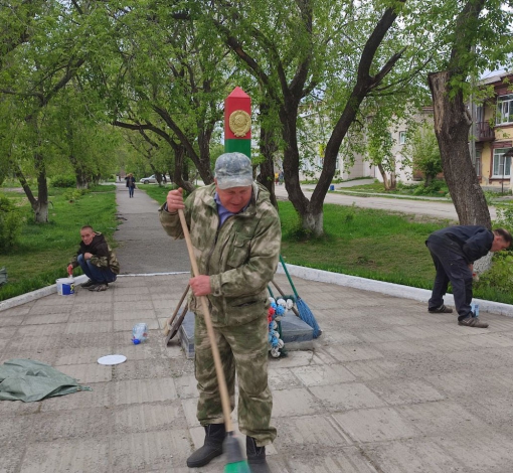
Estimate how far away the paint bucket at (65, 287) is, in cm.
814.8
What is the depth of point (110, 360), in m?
5.246
